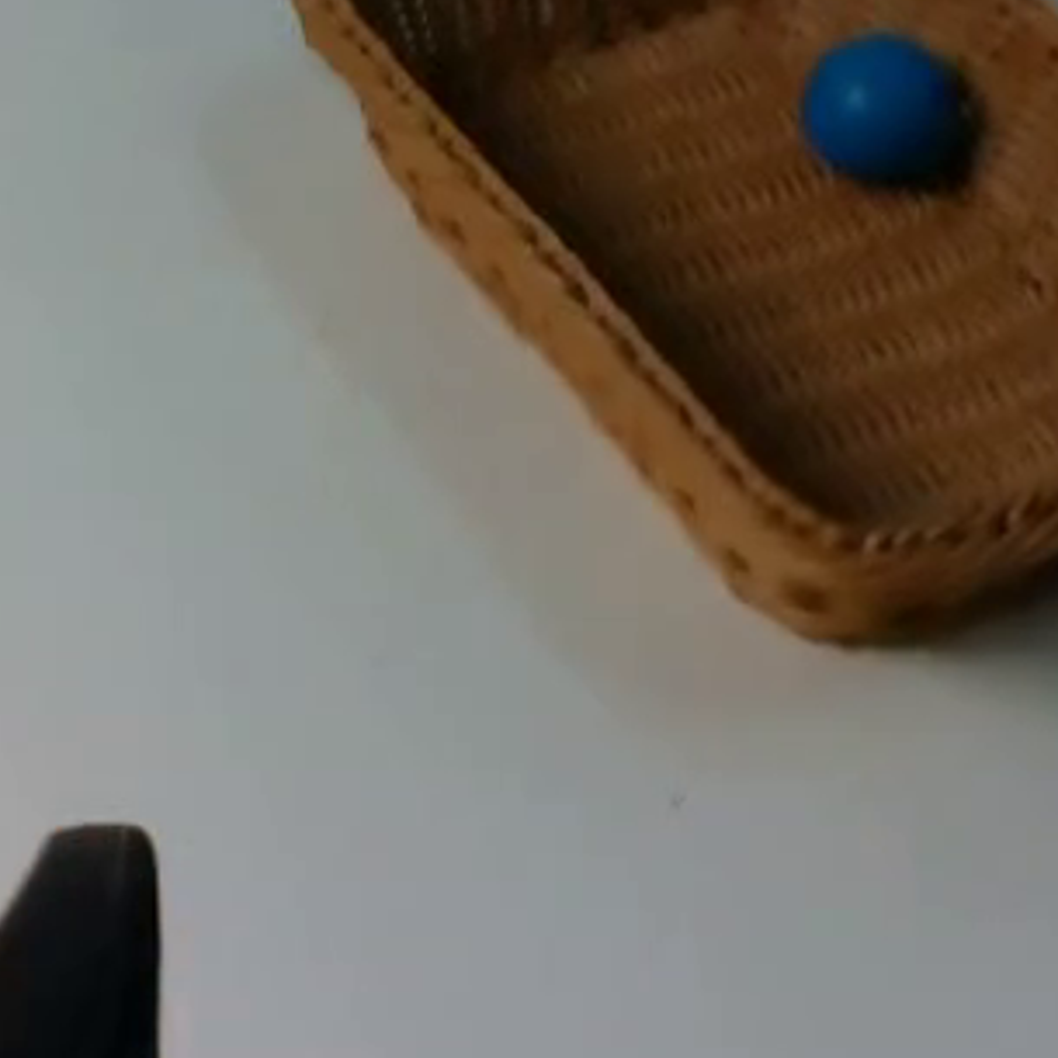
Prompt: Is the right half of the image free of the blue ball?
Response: No

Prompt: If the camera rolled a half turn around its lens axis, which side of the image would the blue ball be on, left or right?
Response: Left

